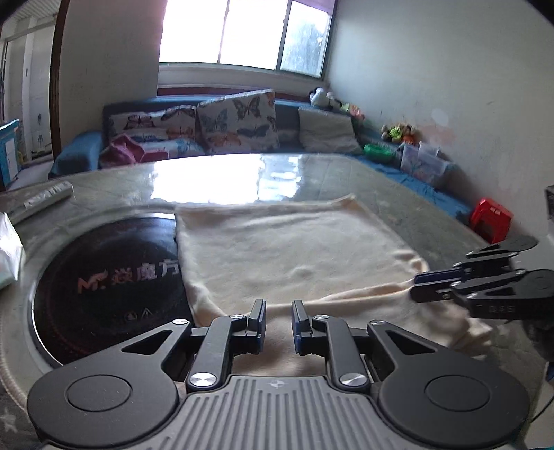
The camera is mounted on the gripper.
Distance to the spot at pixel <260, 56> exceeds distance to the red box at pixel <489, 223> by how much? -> 3.1 ft
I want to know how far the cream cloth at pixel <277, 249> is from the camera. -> 1.0 ft
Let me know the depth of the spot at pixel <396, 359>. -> 0.2 ft
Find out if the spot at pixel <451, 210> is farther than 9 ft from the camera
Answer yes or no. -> No
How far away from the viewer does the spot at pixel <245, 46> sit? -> 7.1 ft
